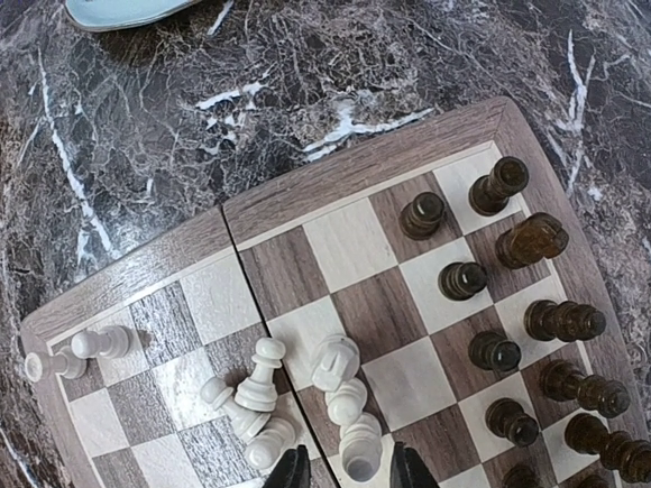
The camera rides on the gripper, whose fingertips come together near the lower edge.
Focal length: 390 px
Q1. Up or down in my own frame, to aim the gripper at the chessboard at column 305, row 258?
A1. Go up.

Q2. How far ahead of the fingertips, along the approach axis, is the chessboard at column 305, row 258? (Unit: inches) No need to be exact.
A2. The chessboard at column 305, row 258: 3in.

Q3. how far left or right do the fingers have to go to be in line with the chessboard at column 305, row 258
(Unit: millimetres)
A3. My estimate is 18mm left.

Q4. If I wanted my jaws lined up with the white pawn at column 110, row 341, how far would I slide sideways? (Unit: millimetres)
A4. I'd say 104mm left.

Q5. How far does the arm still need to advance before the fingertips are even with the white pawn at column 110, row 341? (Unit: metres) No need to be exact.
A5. 0.05m in the pointing direction.

